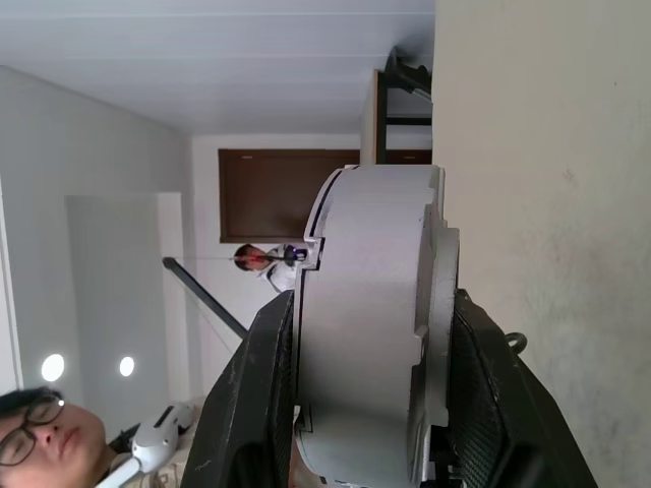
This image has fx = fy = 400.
point (361, 193) distance from lens: 9.2cm
3D dist point (439, 327) to point (361, 193): 3.4cm
point (567, 231) range from camera: 25.0cm
measured depth of point (304, 355): 8.0cm
point (635, 333) distance from lens: 19.3cm
spatial distance point (635, 333) to point (304, 355): 19.4cm
